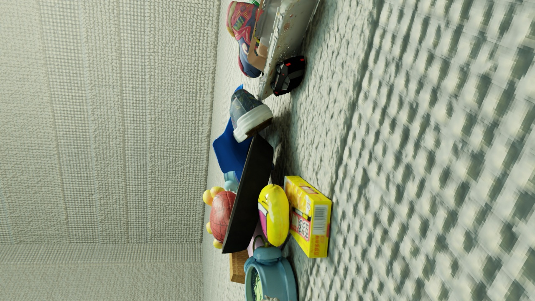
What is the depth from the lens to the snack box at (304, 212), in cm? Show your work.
Edge pixels: (298, 176), (310, 258)
Actual span across the line of sight ≈ 11.9 cm
Span in pixels = √((310 − 298)² + (258 − 176)²) = 83 px
Focal length ≈ 380 px
Depth = focal length × actual span / span in pixels = 380 × 11.9 / 83 = 54.5 cm
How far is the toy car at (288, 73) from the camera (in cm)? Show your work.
Edge pixels: (303, 56), (275, 95)
Actual span across the line of sight ≈ 8.0 cm
Span in pixels = √((303 − 275)² + (95 − 56)²) = 48 px
Depth = focal length × actual span / span in pixels = 380 × 8.0 / 48 = 63.3 cm
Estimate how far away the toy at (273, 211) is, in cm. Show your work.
Edge pixels: (274, 184), (273, 246)
Actual span across the line of sight ≈ 9.3 cm
Span in pixels = √((274 − 273)² + (246 − 184)²) = 62 px
Depth = focal length × actual span / span in pixels = 380 × 9.3 / 62 = 57.0 cm
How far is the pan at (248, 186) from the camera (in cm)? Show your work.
Edge pixels: (264, 139), (232, 252)
Actual span across the line of sight ≈ 23.7 cm
Span in pixels = √((264 − 232)² + (252 − 139)²) = 117 px
Depth = focal length × actual span / span in pixels = 380 × 23.7 / 117 = 77.0 cm
